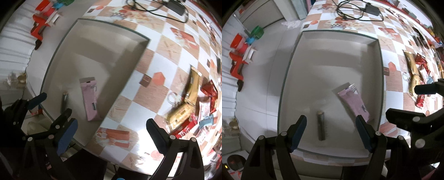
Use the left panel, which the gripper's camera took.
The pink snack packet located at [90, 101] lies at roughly 0.185 meters from the camera.
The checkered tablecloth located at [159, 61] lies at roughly 0.158 meters from the camera.
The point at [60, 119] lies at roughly 0.100 meters from the camera.
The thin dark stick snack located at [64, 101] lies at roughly 0.203 meters from the camera.
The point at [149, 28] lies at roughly 0.152 meters from the camera.
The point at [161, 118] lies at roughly 0.167 meters from the camera.
